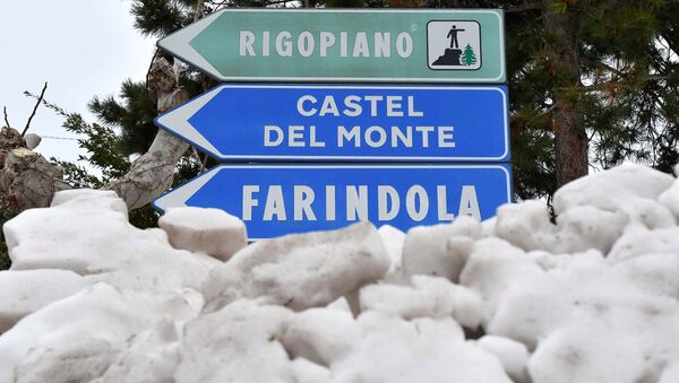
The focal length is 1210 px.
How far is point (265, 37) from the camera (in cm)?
527.2
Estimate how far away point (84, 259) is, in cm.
312.3
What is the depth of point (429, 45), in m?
5.225
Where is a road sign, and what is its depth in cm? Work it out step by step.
Pixel: (344, 196)
Opposite edges: (154, 202), (510, 192)
Apparent size = √((510 - 154)² + (202 - 192)²) = 356 px
Real size ≈ 145.8 cm
Depth = focal length × real size / apparent size = 1210 × 145.8 / 356 = 495.6 cm
